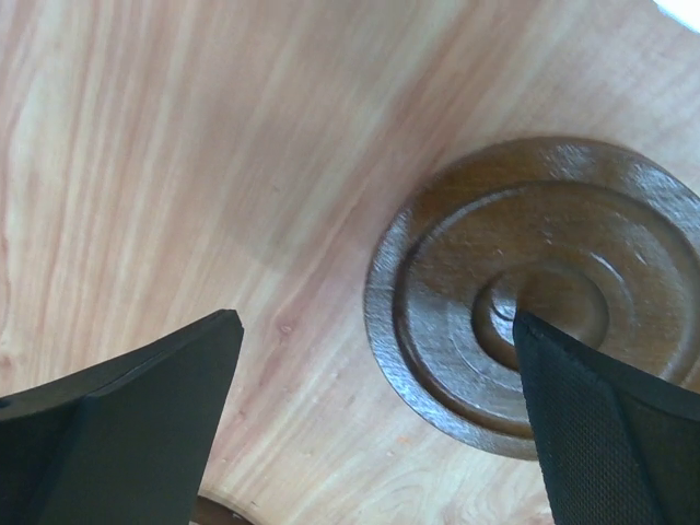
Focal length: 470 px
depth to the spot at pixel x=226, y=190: 16.3cm
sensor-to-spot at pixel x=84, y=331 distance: 21.7cm
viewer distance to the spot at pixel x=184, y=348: 11.4cm
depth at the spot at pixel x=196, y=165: 16.3cm
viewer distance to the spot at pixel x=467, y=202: 13.1cm
